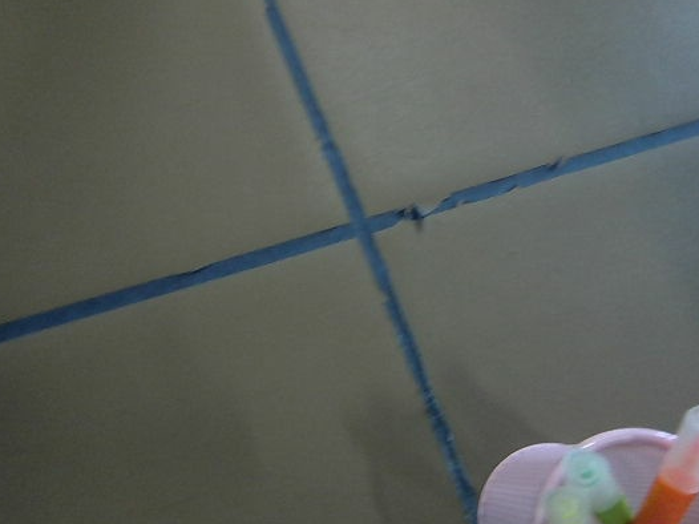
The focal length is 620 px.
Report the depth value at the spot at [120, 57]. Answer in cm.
39.0 cm
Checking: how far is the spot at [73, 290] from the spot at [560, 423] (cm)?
27.6 cm
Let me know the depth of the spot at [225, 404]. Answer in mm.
327 mm
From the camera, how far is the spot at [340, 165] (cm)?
37.4 cm
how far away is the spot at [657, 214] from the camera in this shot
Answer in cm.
37.6 cm
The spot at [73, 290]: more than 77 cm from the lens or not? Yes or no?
no
